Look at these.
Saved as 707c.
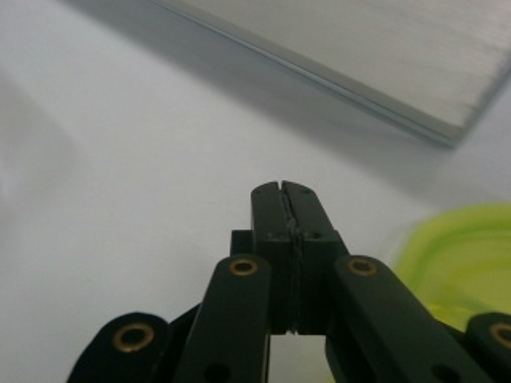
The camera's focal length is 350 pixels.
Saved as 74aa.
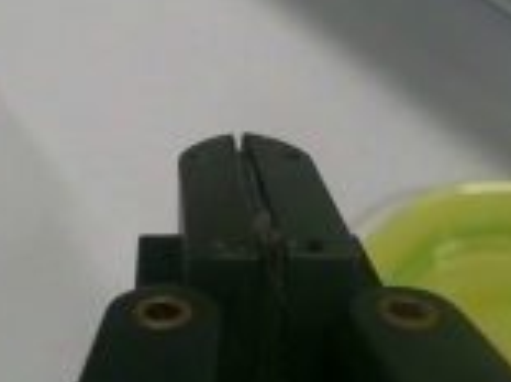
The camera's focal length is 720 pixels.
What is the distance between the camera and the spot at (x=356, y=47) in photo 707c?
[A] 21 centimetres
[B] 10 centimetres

[A] 21 centimetres

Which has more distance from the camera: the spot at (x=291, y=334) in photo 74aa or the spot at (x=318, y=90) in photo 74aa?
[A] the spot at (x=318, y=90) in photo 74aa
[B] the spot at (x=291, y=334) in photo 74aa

[A] the spot at (x=318, y=90) in photo 74aa

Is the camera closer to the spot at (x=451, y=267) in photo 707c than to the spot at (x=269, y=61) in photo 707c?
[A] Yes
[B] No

[A] Yes

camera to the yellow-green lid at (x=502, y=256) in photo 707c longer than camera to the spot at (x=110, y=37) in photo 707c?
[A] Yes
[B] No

[B] No

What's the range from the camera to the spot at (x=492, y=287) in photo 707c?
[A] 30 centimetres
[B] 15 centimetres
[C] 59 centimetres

[B] 15 centimetres

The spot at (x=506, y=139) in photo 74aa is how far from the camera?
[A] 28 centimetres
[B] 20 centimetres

[B] 20 centimetres

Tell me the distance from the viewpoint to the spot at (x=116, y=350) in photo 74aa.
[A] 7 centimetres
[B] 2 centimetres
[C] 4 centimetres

[A] 7 centimetres

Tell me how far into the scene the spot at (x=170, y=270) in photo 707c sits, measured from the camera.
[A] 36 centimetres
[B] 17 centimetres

[B] 17 centimetres

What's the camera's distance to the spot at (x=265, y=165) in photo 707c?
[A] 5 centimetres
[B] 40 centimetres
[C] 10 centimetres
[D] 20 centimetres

[D] 20 centimetres

